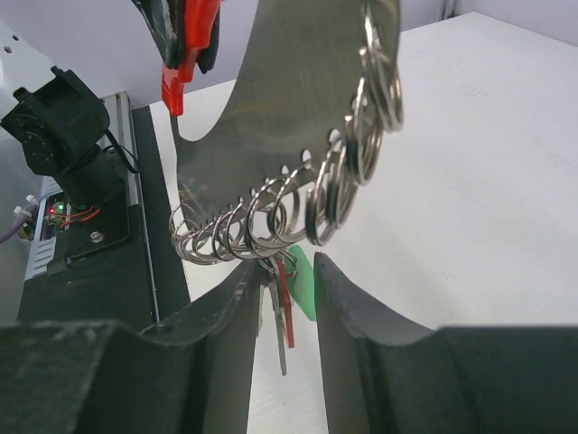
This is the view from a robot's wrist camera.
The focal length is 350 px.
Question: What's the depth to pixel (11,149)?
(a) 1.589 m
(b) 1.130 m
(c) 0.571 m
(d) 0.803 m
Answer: (c)

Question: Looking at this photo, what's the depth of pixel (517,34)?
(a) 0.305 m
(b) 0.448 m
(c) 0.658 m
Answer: (c)

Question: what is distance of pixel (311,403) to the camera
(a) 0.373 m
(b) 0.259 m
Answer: (b)

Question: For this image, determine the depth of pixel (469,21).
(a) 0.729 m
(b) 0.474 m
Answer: (a)

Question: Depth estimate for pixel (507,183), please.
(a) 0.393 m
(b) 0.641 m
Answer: (a)

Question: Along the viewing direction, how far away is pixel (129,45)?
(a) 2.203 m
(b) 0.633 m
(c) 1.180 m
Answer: (b)

